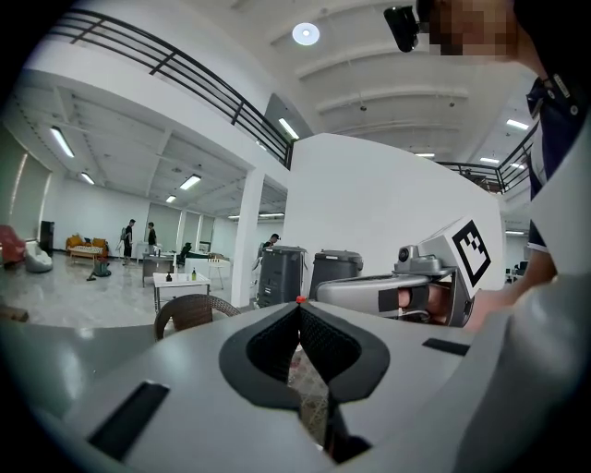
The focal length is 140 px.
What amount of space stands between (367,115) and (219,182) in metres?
5.628

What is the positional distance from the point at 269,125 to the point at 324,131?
3.275 meters

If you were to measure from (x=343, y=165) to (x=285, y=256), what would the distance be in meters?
1.943

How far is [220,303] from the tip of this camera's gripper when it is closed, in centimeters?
99.4

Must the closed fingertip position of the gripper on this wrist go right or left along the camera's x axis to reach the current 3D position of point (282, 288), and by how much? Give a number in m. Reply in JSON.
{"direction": "left", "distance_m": 0.194}

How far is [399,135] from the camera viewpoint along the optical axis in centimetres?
419.5

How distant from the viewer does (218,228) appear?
5.797 metres

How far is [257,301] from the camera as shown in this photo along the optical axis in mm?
1923

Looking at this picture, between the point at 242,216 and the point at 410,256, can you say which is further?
the point at 242,216

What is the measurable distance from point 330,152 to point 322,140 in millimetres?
415

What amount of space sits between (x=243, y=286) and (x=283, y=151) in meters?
2.950

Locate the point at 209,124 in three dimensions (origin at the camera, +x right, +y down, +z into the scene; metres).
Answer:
(-1.134, -1.451, 1.349)

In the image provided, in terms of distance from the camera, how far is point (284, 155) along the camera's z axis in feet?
9.993

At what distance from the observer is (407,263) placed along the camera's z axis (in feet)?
0.469

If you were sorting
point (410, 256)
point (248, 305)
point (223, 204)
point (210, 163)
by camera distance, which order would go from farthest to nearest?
point (223, 204), point (210, 163), point (248, 305), point (410, 256)

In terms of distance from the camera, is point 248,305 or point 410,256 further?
point 248,305

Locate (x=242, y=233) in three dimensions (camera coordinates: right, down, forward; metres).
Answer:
(-0.836, -0.036, 2.077)

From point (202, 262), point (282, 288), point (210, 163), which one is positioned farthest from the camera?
point (202, 262)

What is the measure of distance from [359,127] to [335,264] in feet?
19.329

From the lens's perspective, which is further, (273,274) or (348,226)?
(348,226)

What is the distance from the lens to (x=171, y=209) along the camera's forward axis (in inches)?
168.33

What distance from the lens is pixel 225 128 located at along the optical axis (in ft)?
5.141

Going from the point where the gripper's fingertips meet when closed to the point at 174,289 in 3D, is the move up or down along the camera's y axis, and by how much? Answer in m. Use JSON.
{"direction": "down", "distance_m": 0.550}

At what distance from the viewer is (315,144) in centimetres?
274.1

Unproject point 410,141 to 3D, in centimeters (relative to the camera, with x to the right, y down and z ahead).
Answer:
(490.8, -404.9, 432.3)

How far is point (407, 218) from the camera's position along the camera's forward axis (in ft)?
5.733

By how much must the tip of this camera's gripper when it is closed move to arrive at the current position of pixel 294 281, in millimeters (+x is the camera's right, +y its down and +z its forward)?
(-40, 571, 1738)
